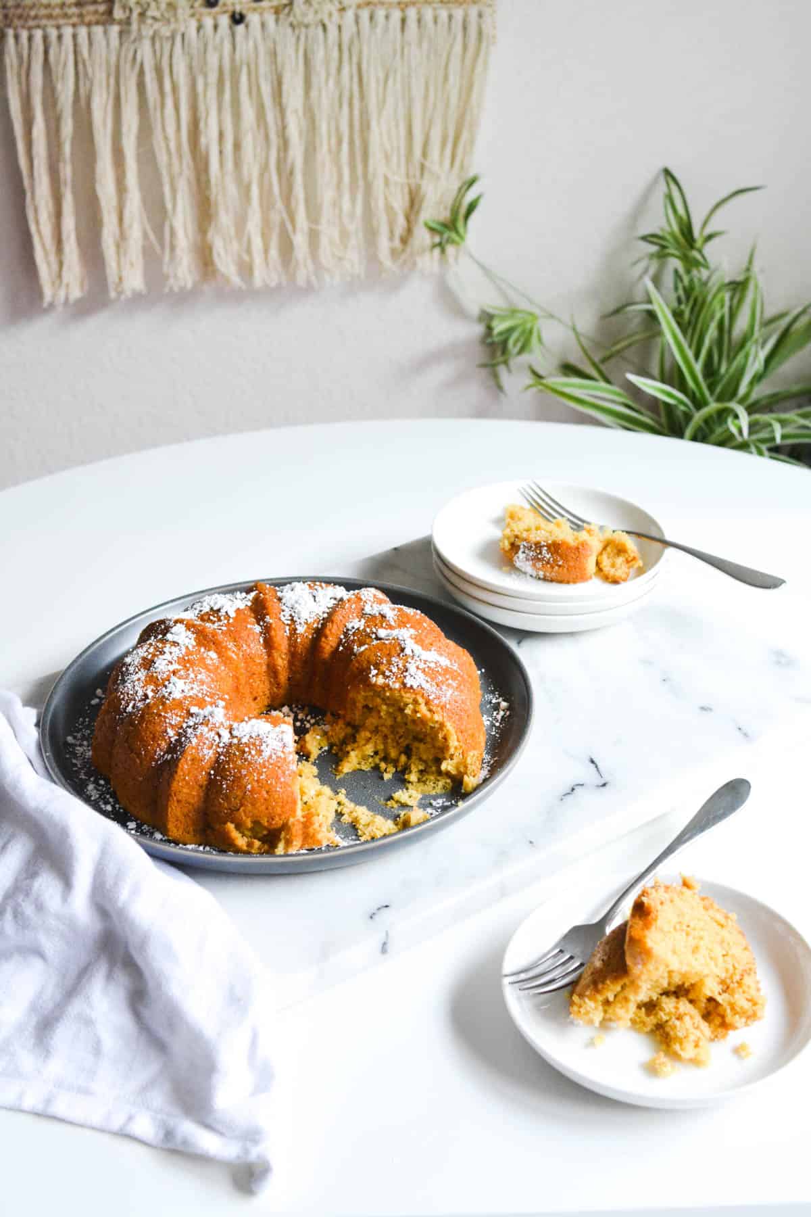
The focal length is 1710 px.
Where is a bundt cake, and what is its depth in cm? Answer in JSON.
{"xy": [242, 725], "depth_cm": 97.7}
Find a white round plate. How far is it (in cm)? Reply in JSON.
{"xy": [484, 529], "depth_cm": 126.1}
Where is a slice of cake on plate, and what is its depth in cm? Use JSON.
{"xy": [674, 973], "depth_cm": 84.9}
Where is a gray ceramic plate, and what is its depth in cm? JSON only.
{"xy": [360, 788], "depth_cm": 101.2}
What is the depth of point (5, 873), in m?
0.914
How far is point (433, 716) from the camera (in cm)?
100.7
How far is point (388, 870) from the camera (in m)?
0.945
